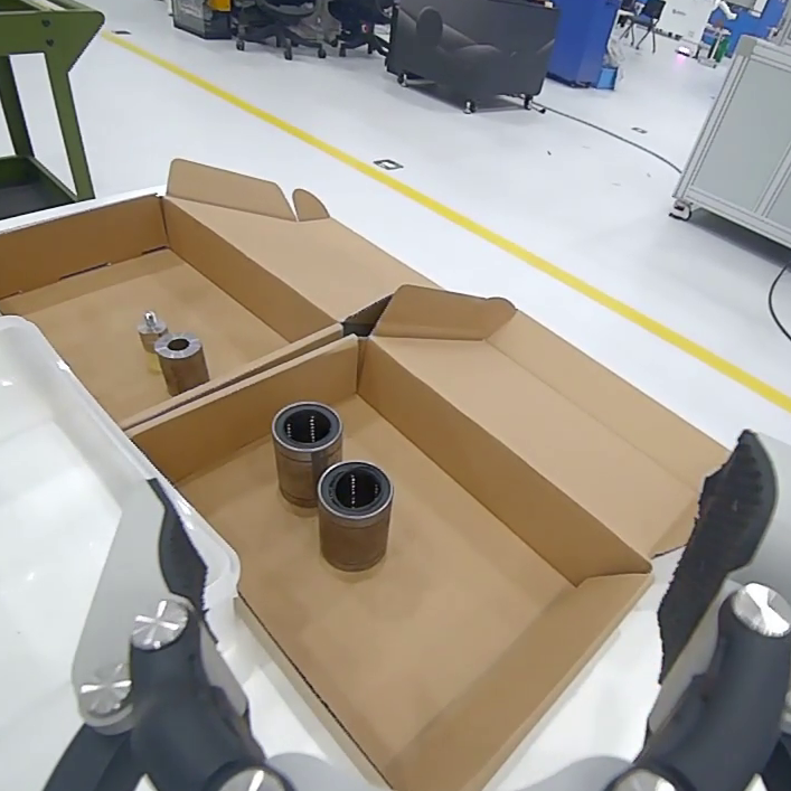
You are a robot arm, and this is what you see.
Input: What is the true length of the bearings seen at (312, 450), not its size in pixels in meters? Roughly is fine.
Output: It measures roughly 0.09 m.
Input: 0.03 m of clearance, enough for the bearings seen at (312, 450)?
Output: no
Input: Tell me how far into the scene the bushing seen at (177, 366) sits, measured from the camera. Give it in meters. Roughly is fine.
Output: 0.46 m, roughly.
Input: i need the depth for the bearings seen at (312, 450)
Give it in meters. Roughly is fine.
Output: About 0.39 m.
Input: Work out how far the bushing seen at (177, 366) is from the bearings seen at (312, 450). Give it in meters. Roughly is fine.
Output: Best guess: 0.17 m.
